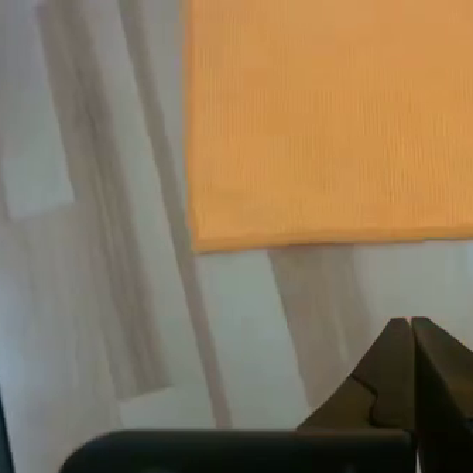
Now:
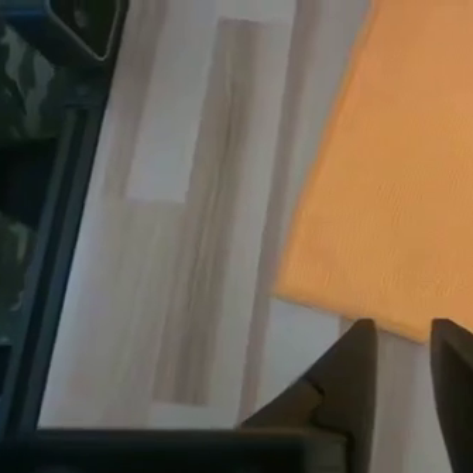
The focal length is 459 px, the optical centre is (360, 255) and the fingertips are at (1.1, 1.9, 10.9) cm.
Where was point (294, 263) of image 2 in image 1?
[203, 214]
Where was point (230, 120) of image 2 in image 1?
[87, 104]
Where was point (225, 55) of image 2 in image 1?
[59, 47]
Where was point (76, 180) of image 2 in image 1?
out of view
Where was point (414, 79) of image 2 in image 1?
out of view
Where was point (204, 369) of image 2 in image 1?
[156, 353]
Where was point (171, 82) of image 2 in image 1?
[11, 87]
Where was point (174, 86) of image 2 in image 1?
[16, 91]
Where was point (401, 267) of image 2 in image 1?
[308, 178]
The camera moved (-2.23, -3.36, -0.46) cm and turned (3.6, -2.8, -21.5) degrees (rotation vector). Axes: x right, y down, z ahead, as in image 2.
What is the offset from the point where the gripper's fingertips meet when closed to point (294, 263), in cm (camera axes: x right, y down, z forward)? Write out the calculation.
In image 1: (203, 214)
Lens distortion: small
With the camera's turn undone = (203, 214) rotated by (-3.6, 2.8, 21.5) degrees = (248, 193)
Parallax in y = 193 - 263 = -70 px
Pixels from centre = 193 - 255 = -62 px
Depth = (focal length × move down - pixels from centre × move ahead) / parallax = (459 × (-3.36) - (-62) × (-0.46)) / (-70) = (-1542.24 - 28.52) / (-70) = -1570.76 / (-70) = 22.4 cm
Right of the camera = (x - centre x) × depth / focal length = (294 - 360) × 22.4 / 459 = -3.2 cm
Down from the camera = (y - centre y) × depth / focal length = (263 - 255) × 22.4 / 459 = 0.4 cm
From the fingertips = (right, down, depth) - fingertips = (-3.2, 0.4, 22.4) - (1.1, 1.9, 10.9) = (-4.3, -1.5, 11.5) cm
If I closed now, would that point be between the fingertips? no
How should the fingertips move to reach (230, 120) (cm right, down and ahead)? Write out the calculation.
In image 1: (87, 104)
Lens distortion: small
With the camera's turn undone = (87, 104) rotated by (-3.6, 2.8, 21.5) degrees = (187, 57)
Parallax in y = 57 - 120 = -63 px
Pixels from centre = 57 - 255 = -198 px
Depth = (focal length × move down - pixels from centre × move ahead) / parallax = (459 × (-3.36) - (-198) × (-0.46)) / (-63) = (-1542.24 - 91.08) / (-63) = -1633.32 / (-63) = 25.9 cm
Right of the camera = (x - centre x) × depth / focal length = (230 - 360) × 25.9 / 459 = -7.3 cm
Down from the camera = (y - centre y) × depth / focal length = (120 - 255) × 25.9 / 459 = -7.6 cm
From the fingertips = (right, down, depth) - fingertips = (-7.3, -7.6, 25.9) - (1.1, 1.9, 10.9) = (-8.4, -9.5, 15.0) cm
If I closed now, would that point be between the fingertips? no
